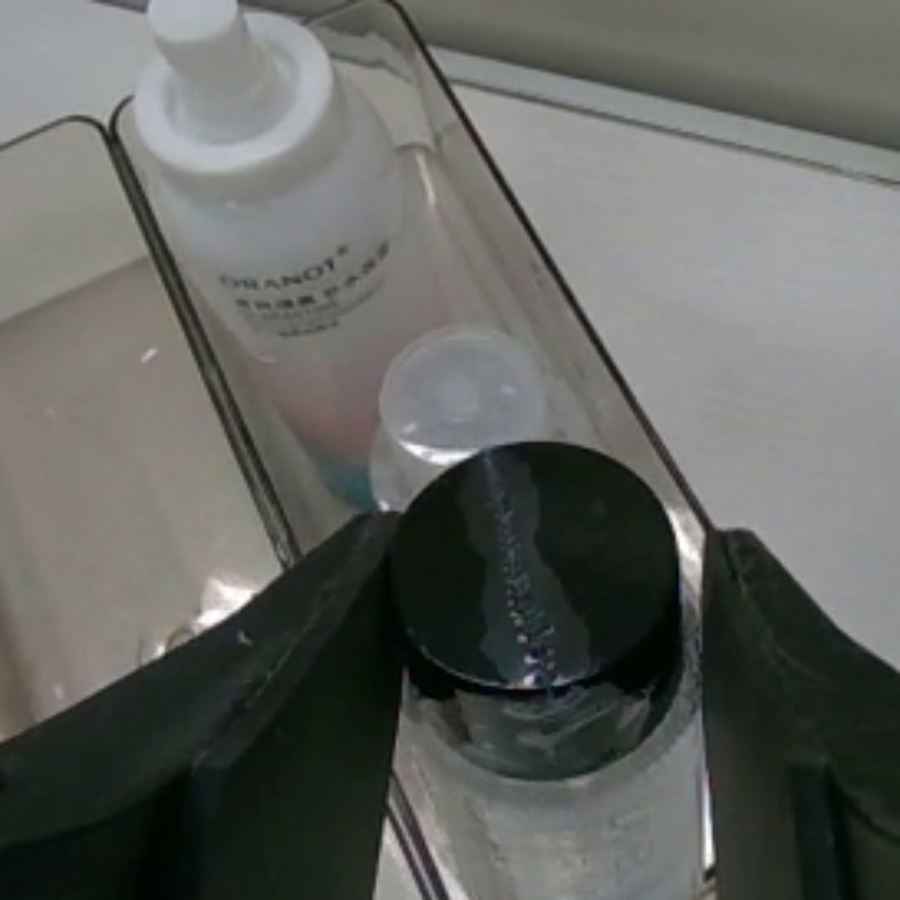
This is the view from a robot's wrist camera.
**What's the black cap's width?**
about 26 millimeters

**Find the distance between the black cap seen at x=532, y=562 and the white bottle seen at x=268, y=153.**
about 106 millimeters

